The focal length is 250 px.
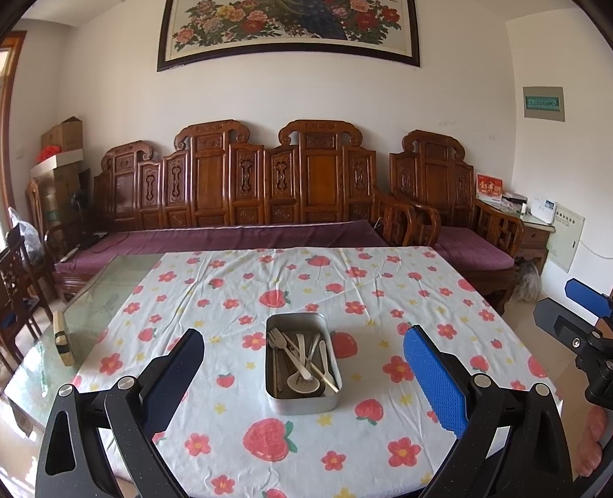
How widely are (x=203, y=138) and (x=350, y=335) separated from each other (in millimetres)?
1468

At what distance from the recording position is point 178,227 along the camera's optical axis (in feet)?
4.933

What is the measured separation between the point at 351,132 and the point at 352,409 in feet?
4.856

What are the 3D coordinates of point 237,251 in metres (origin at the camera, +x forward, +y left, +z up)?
(0.898, 0.256, -0.009)

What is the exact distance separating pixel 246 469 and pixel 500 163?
2.363m

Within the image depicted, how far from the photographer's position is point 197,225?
150.7 cm

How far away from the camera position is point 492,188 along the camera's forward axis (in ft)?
4.923

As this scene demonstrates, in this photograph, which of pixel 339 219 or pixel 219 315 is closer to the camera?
pixel 219 315

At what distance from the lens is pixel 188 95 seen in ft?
4.279

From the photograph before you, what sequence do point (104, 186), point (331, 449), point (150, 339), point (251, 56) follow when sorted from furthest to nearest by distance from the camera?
1. point (104, 186)
2. point (251, 56)
3. point (150, 339)
4. point (331, 449)

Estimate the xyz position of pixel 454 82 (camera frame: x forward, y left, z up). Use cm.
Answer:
(129.8, -109.4, 125.1)

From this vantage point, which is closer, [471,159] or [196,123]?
[196,123]

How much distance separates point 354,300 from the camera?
639 mm

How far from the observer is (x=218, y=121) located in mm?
1369

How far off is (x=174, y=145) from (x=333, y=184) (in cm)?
109.5

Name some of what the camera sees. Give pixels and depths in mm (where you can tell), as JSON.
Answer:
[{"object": "white strawberry-and-flower cloth", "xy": [345, 292], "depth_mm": 673}, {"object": "small wooden block", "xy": [62, 343]}, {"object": "carved wooden sofa", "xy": [264, 203], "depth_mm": 1500}, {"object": "fork", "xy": [283, 343], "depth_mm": 480}, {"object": "metal box", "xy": [301, 365], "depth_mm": 414}]

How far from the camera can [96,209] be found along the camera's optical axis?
1.428 meters

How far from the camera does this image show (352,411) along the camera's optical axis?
0.349m
